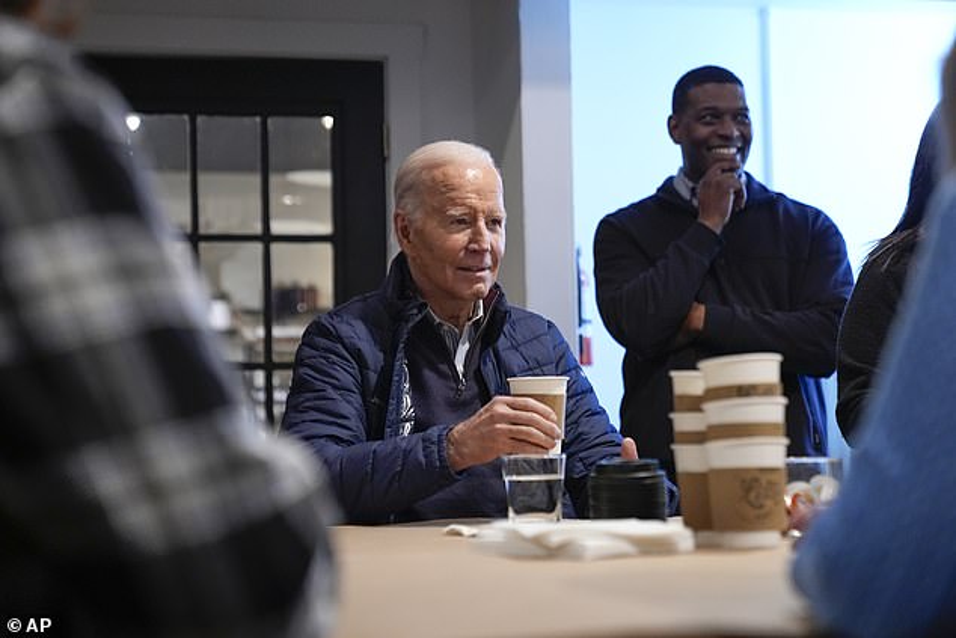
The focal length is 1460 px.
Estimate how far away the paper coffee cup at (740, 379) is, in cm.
171.6
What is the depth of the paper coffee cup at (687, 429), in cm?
185.5
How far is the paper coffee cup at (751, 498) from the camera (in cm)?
173.0
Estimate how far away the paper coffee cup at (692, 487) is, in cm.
183.8
